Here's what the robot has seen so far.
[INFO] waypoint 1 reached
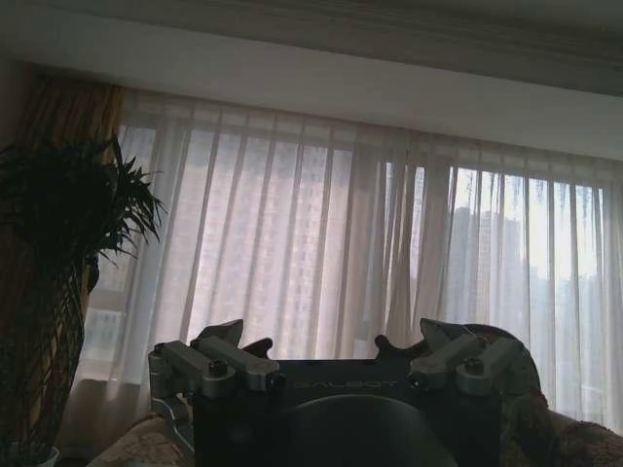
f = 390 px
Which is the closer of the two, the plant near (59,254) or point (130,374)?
the plant near (59,254)

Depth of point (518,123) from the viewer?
~2.23 meters

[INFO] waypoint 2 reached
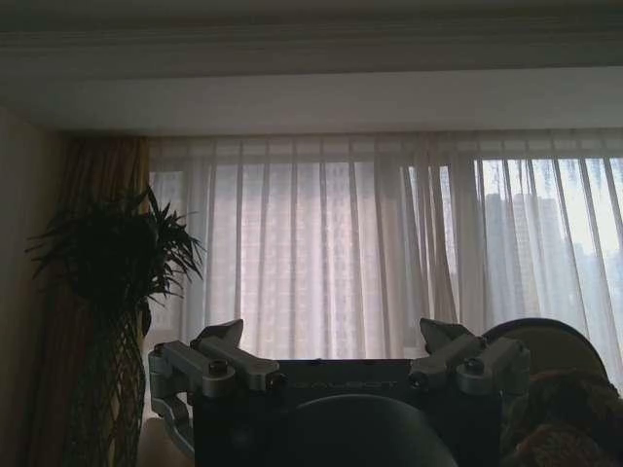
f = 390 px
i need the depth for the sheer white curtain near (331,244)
~2.54 meters

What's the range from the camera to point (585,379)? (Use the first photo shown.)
~2.50 meters

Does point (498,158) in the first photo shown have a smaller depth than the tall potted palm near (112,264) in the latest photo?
no

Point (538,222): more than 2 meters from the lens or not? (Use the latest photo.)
yes

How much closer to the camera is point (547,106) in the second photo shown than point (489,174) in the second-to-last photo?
0.54 meters

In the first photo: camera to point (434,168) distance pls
~2.68 meters

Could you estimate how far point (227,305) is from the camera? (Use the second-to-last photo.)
~2.39 meters

